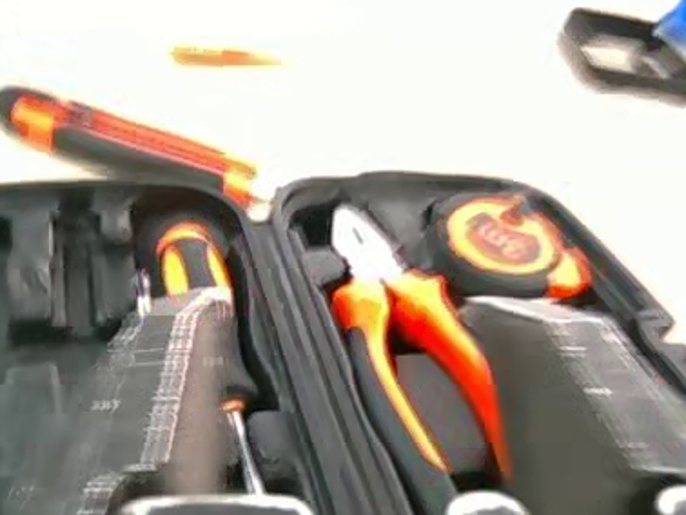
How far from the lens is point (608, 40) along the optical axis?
60.8 centimetres

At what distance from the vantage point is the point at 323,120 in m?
0.425

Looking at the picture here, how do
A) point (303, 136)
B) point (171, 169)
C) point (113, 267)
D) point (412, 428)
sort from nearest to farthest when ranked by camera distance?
point (412, 428)
point (113, 267)
point (171, 169)
point (303, 136)

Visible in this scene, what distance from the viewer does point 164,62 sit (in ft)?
1.459

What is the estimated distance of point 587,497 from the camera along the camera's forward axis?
0.071 m

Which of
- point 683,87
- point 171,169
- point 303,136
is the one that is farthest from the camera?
point 683,87

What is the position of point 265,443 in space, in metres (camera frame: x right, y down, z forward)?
(-0.023, 0.055, 0.208)

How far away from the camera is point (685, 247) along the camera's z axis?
394 millimetres

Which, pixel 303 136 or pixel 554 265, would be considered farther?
pixel 303 136

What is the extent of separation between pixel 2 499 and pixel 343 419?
0.098m

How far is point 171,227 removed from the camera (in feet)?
0.921

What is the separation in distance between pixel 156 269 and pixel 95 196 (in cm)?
4.7

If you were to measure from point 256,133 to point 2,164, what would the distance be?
13.3 cm

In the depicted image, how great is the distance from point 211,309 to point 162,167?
248 millimetres

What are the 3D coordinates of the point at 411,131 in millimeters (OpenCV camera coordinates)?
(40, -75, 436)

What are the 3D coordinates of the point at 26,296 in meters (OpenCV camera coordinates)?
(-0.107, 0.013, 0.235)

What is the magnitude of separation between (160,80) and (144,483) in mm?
391

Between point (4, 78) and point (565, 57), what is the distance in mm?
424

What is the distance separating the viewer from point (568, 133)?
0.481 meters

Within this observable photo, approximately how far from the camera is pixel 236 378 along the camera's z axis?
0.225 m

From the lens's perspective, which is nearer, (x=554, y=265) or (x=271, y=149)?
(x=554, y=265)

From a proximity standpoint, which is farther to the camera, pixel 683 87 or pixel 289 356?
pixel 683 87

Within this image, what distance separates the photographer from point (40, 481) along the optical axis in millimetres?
65
